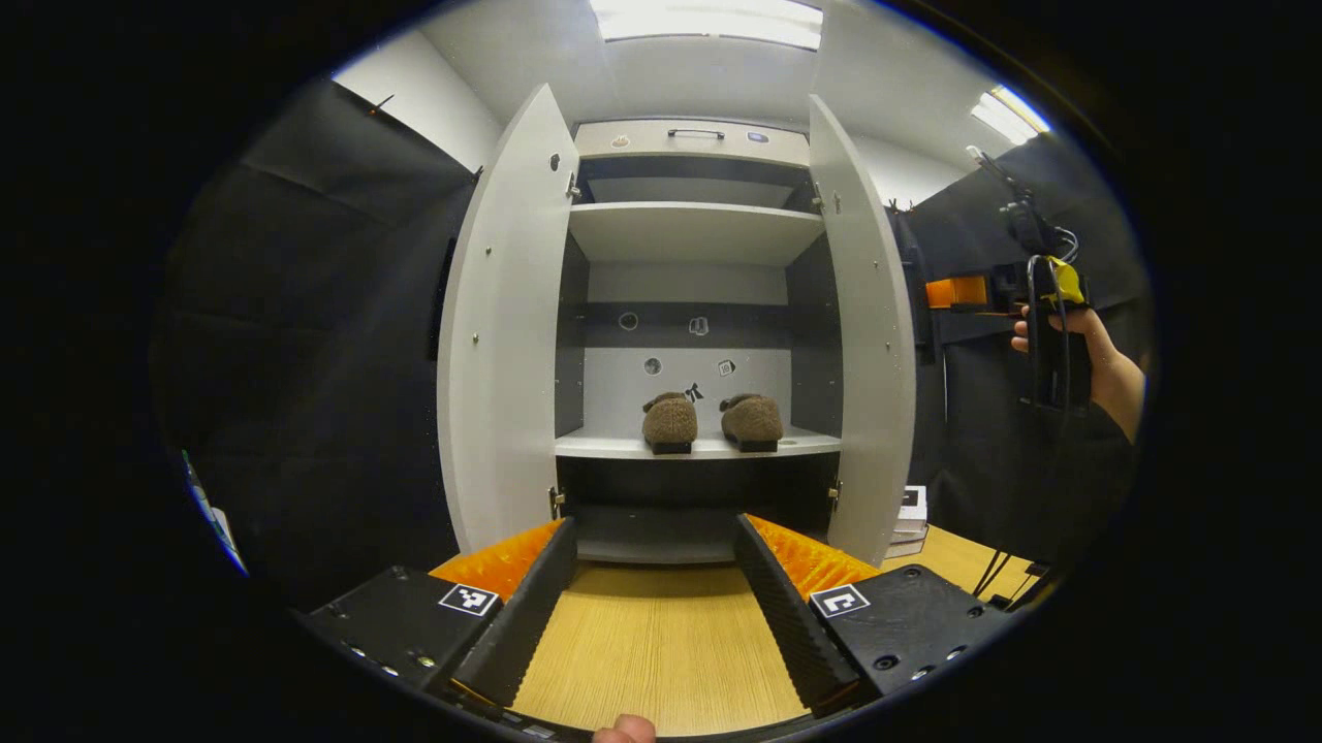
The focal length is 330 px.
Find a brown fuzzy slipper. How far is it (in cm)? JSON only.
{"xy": [672, 416], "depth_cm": 44.4}
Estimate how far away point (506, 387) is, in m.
0.345
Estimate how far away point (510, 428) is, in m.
0.350
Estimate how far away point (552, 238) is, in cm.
46.4
